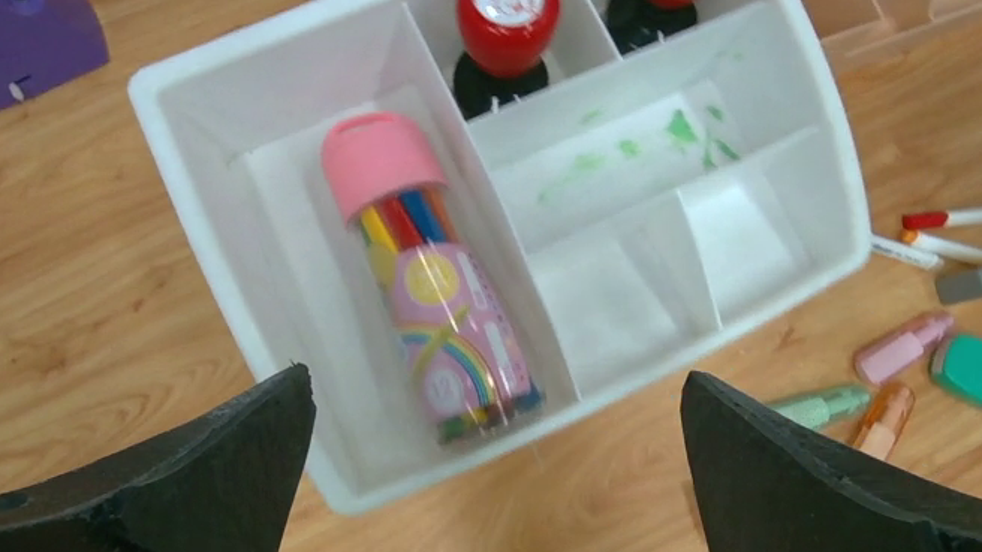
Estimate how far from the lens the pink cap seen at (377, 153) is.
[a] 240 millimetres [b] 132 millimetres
a
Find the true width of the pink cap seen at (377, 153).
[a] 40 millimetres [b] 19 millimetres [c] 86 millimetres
a
